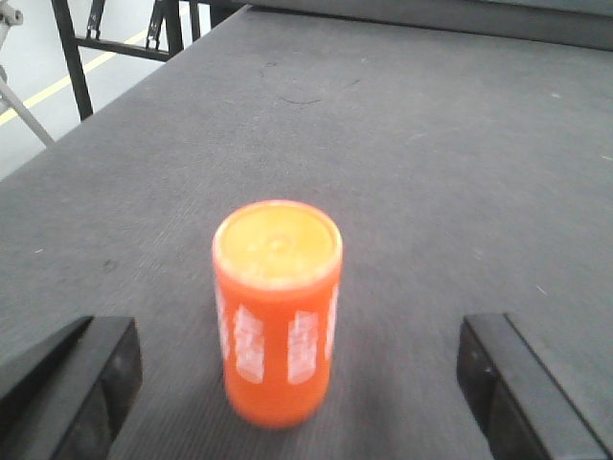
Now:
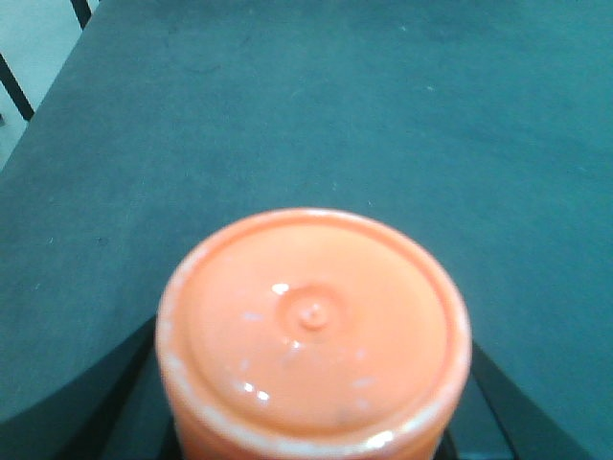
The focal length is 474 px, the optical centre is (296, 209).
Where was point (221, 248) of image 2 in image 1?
moved
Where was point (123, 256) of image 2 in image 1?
[46, 277]
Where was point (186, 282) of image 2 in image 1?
moved
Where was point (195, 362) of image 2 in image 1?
moved
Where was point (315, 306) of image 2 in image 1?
moved
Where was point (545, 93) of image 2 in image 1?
out of view
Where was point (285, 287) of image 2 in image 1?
moved
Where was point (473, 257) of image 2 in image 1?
out of view
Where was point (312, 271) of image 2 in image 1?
moved
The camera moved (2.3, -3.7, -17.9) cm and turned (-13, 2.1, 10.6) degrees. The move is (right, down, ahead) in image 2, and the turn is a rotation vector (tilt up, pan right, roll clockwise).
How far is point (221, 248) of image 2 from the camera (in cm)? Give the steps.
Same point in image 1: it moved, so can't triangulate
Estimated depth ≈ 9.2 cm
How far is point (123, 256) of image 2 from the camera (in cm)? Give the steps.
Same point in image 1: (46, 277)
Lens distortion: small
Corrected for the turn = (46, 277) rotated by (13, -2.1, -10.6) degrees = (35, 216)
Parallax in x = 35 − 123 = -88 px
Pixels from centre = 35 − 296 = -261 px
Depth = (focal length × move right − pixels from centre × move ahead) ÷ parallax = (474 × 2.3 − (-261) × (-17.9)) ÷ (-88) = (1090.2 − 4671.9) ÷ (-88) = -3581.7 ÷ (-88) = 40.7 cm
